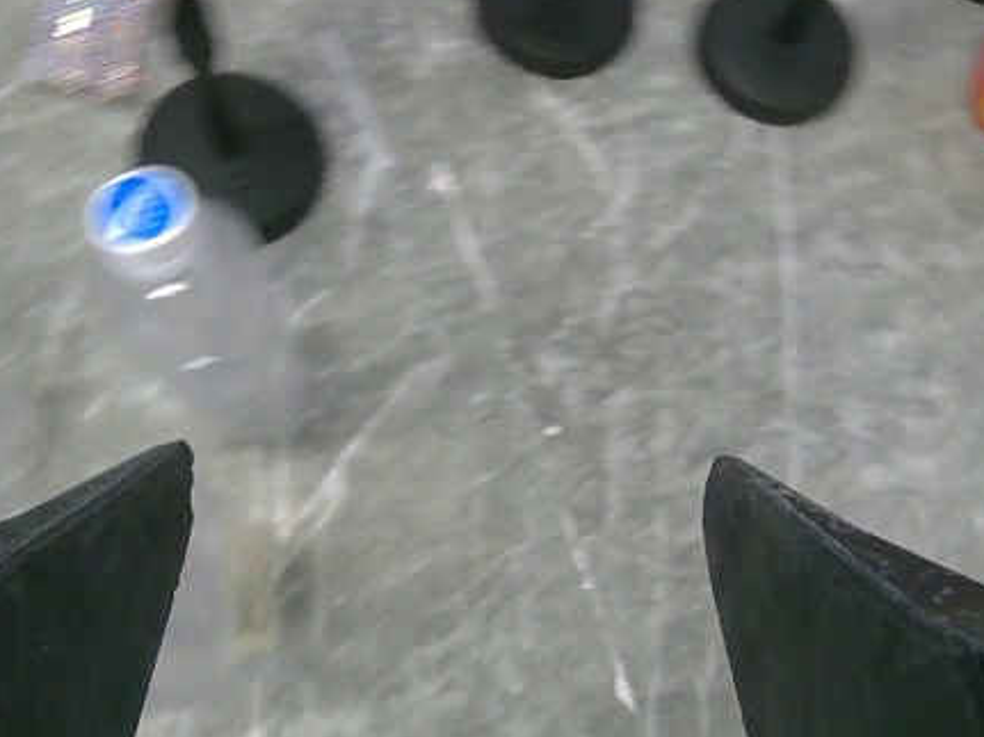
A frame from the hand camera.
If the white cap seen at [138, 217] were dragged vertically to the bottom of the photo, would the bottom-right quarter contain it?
no
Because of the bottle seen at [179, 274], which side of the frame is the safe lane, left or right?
right
